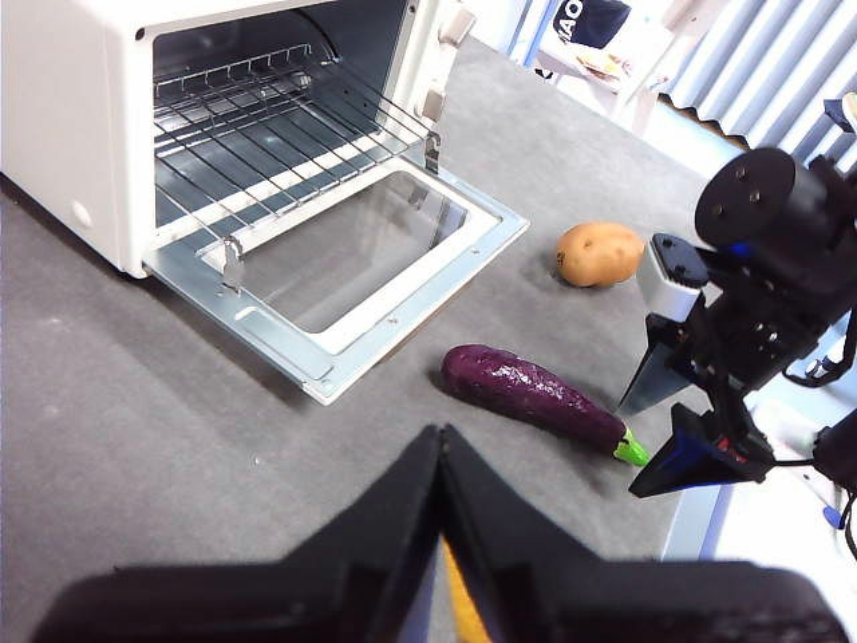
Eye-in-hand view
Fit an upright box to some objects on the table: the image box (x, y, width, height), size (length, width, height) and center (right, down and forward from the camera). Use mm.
1. purple eggplant: [442, 344, 207, 122]; [166, 30, 37]; [88, 64, 455] mm

